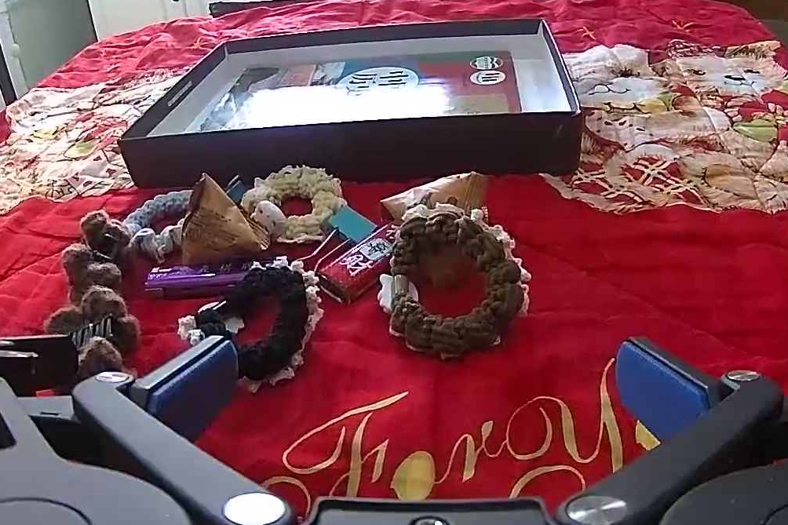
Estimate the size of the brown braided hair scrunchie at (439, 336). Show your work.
Physical span ≈ 6.4 cm
Opposite edges: (457, 213), (457, 356)
Apparent span = 356 − 213 = 143 px
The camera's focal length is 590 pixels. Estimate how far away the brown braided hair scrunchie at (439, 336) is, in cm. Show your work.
Distance from the camera = focal length × physical span ÷ apparent span = 590 × 6.4 ÷ 143 = 26.4 cm
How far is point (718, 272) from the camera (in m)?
0.273
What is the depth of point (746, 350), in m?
0.229
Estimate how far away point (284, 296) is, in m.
0.256
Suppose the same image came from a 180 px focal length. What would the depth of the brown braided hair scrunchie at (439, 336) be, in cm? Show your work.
Distance from the camera = focal length × physical span ÷ apparent span = 180 × 6.4 ÷ 143 = 8.1 cm
